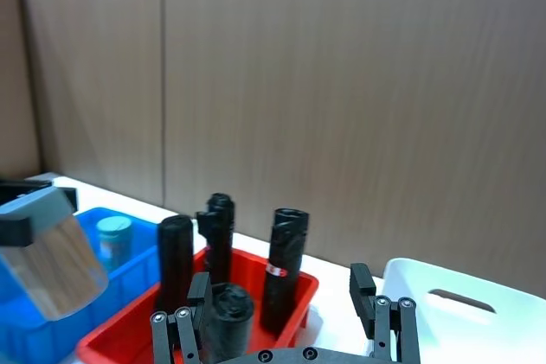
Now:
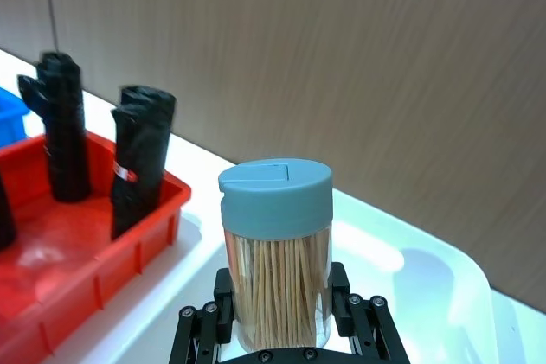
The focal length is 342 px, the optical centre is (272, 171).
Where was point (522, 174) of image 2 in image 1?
out of view
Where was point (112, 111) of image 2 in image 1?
[272, 228]
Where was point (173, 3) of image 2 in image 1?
[266, 146]
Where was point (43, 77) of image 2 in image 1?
[213, 210]
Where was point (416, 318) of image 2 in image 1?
[521, 363]
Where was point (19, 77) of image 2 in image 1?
[197, 213]
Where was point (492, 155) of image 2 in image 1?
[534, 222]
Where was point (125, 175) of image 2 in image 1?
[278, 273]
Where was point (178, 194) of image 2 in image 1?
[310, 284]
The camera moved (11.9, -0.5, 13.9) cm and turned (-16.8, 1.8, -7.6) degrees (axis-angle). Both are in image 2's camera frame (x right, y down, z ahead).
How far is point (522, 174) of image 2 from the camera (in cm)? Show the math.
Same point in image 1: out of view, so can't triangulate
Depth ≈ 36.3 cm
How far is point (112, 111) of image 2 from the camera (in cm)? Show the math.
Same point in image 1: (272, 228)
Lens distortion: small
Corrected for the turn = (272, 228) rotated by (16.8, -1.8, 7.6) degrees = (260, 126)
Shift in x = 260 - 112 = 148 px
Pixels from centre = 260 - 272 = -12 px
Depth = (focal length · move right - pixels from centre · move ahead) / shift = (342 · 11.9 - (-12) · 13.9) / 148 = (4069.8 - (-166.8)) / 148 = 4236.6 / 148 = 28.6 cm
